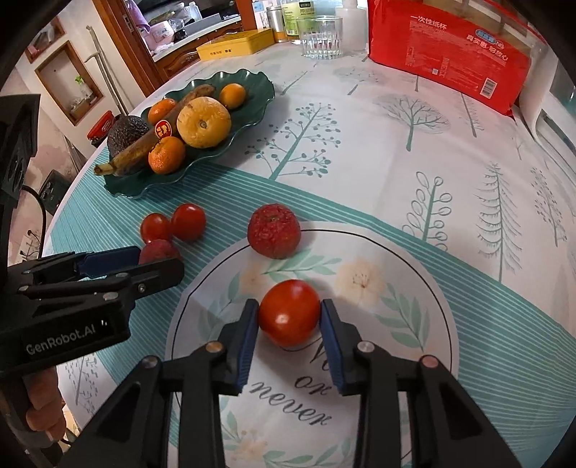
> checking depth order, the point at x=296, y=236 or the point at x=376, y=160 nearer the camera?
point at x=296, y=236
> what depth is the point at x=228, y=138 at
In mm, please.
182
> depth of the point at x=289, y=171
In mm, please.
175
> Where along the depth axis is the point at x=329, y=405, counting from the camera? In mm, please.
106
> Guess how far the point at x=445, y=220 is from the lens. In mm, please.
139
